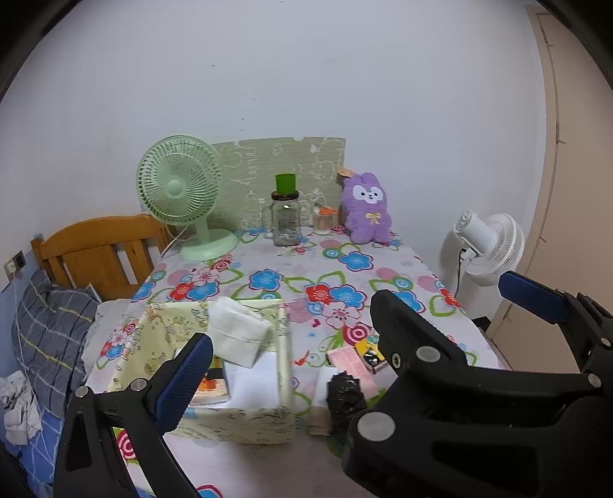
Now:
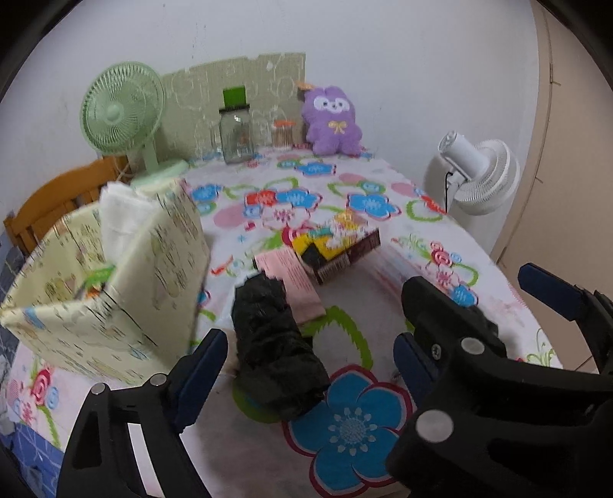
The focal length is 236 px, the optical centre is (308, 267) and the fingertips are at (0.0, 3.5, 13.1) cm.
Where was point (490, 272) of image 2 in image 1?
[485, 354]
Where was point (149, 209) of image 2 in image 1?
[264, 327]
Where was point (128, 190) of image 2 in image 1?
[240, 307]
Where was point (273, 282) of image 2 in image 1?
[353, 380]
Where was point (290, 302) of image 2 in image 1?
[362, 390]
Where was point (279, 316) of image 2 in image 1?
[361, 401]
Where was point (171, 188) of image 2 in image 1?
[278, 310]
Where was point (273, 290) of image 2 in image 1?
[354, 385]
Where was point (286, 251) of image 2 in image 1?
[349, 348]
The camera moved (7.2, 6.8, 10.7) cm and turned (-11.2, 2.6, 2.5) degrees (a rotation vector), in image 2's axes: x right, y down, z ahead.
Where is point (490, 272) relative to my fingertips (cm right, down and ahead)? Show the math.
Match in image 1: (485, 354)
Lens distortion: too large to triangulate
Estimated depth: about 22.4 cm
Right of the camera: about 22.0 cm
Down from the camera: about 0.6 cm
Offset = (right, down, depth) - fingertips = (22.0, 0.6, 22.4) - (0.0, 3.5, 13.1) = (22.0, -2.9, 9.3) cm
Would the fingertips close on that exact spot? no
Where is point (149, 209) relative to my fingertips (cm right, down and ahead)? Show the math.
Match in image 1: (264, 327)
Lens distortion: too large to triangulate
Estimated depth: about 16.5 cm
Right of the camera: about -13.7 cm
Down from the camera: about -5.0 cm
Offset = (right, down, depth) - fingertips = (-13.7, -5.0, 16.5) - (0.0, 3.5, 13.1) = (-13.7, -8.5, 3.4) cm
Would the fingertips close on that exact spot? no
